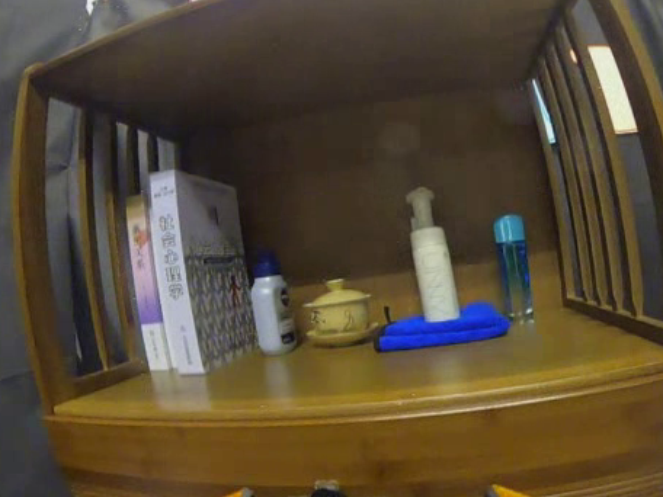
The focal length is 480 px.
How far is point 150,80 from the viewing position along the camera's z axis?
1.555ft

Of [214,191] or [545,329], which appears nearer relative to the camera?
[545,329]

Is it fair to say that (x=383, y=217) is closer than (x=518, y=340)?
No

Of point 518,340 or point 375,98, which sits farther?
point 375,98

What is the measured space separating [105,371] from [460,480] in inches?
14.85

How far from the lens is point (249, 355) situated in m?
0.550

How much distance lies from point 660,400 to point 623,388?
3.3 centimetres

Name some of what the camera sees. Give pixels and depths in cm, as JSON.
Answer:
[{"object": "folded blue cloth", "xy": [442, 329], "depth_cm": 46.8}, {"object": "slim blue bottle", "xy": [511, 265], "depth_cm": 52.3}, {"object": "lid", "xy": [338, 294], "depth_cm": 54.8}, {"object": "countertop", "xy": [365, 375], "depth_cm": 38.4}, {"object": "small white bottle", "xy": [272, 305], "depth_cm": 53.9}, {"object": "tall white pump bottle", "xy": [432, 257], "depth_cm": 55.2}]

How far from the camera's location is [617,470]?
248mm

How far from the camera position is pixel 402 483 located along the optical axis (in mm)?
282

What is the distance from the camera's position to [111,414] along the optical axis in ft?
1.140

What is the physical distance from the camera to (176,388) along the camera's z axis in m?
0.414

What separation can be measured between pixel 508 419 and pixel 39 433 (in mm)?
970

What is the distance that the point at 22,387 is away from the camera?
2.664 ft

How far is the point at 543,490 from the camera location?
26.0cm

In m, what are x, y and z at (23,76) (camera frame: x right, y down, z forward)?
(-0.321, -0.215, 0.390)

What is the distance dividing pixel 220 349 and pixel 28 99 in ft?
1.243

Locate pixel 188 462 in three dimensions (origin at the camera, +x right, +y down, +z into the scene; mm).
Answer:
(-113, 184, 319)
